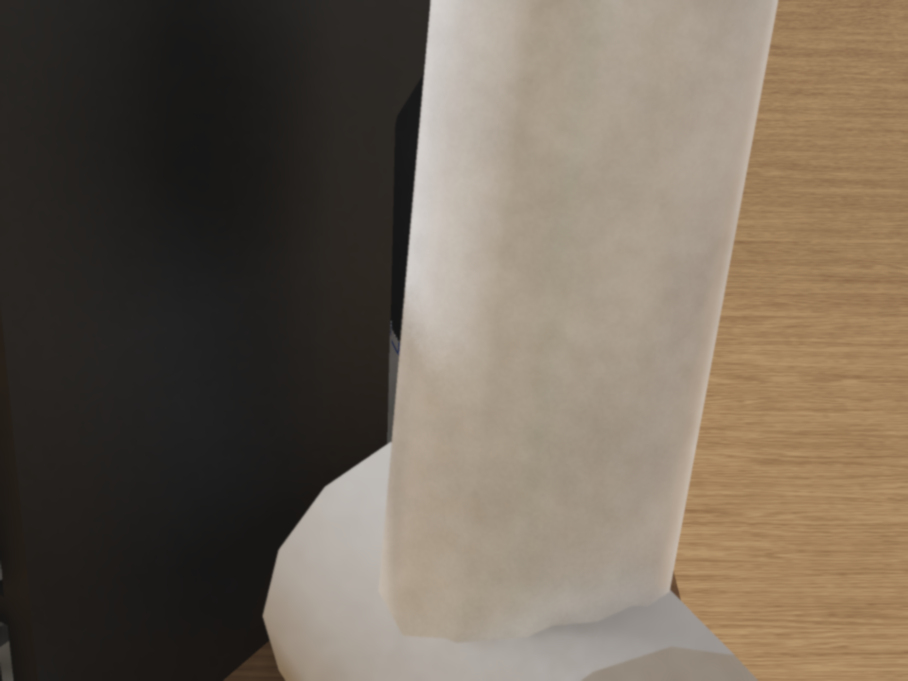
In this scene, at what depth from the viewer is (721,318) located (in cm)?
249.4

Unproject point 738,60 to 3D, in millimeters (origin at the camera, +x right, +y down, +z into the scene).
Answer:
(58, -57, 366)

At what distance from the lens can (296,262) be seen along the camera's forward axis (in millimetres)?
672

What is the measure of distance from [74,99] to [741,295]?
2080 mm

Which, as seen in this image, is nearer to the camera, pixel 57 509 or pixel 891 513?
pixel 57 509

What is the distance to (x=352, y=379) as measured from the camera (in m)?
0.735

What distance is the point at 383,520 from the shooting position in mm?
465

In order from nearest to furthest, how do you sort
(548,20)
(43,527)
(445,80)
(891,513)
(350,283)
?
(548,20) → (445,80) → (43,527) → (350,283) → (891,513)

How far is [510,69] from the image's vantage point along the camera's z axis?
36.1cm

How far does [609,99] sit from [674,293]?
50 mm

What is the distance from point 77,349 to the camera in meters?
0.577

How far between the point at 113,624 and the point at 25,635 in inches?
1.66

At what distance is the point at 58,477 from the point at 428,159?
24.8 cm

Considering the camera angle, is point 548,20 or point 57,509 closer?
point 548,20

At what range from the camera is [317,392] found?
71.4 cm

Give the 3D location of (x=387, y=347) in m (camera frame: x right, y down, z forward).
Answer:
(-0.028, 0.003, 0.752)

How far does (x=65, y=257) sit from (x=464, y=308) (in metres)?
0.209

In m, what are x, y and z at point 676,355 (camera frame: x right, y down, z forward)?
(0.049, 0.003, 0.397)

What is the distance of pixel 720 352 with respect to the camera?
7.913 ft

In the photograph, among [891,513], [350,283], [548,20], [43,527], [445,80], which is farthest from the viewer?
[891,513]

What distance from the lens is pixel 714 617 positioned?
1922mm

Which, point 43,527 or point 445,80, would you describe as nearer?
point 445,80
